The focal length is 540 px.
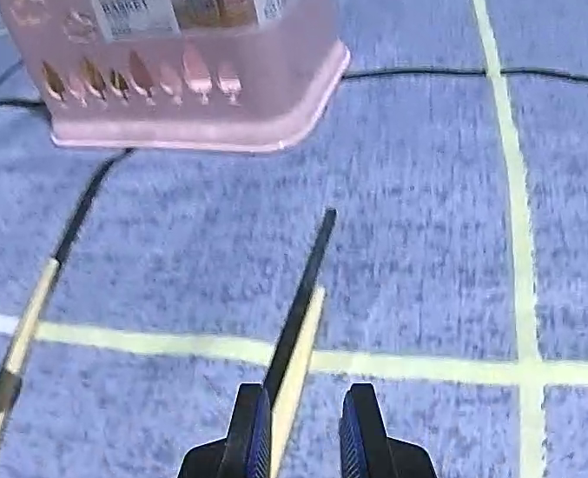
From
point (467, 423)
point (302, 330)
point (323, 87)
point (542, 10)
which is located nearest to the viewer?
point (467, 423)

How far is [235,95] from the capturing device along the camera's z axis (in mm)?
210

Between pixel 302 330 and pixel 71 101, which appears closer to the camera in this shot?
pixel 302 330

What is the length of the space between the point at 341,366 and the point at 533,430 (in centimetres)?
5.6

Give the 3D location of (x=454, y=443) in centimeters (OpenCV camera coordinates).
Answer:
(4.1, 5.1, 12.4)

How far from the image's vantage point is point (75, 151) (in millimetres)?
246

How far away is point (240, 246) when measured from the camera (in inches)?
7.20

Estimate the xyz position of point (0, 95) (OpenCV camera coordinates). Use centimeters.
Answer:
(-20.4, -10.2, 32.3)

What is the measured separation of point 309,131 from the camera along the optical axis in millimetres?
220

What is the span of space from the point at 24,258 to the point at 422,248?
15.6 cm

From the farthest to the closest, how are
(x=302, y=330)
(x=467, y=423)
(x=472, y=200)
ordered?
(x=472, y=200)
(x=302, y=330)
(x=467, y=423)

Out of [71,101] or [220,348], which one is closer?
[220,348]

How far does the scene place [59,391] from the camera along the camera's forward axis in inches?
6.11

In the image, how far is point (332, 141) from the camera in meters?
0.21

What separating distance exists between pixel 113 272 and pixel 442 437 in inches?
4.95

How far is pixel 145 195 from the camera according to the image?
0.697 feet

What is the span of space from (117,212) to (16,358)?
0.07 m

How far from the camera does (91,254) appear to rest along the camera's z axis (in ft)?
0.64

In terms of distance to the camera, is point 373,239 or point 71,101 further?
point 71,101

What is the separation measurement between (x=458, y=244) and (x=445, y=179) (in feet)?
0.10

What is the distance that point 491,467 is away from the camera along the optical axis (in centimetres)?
11.8

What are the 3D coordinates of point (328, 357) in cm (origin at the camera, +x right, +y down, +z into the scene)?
(1.0, 3.3, 14.8)

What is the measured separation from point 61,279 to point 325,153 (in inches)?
4.45
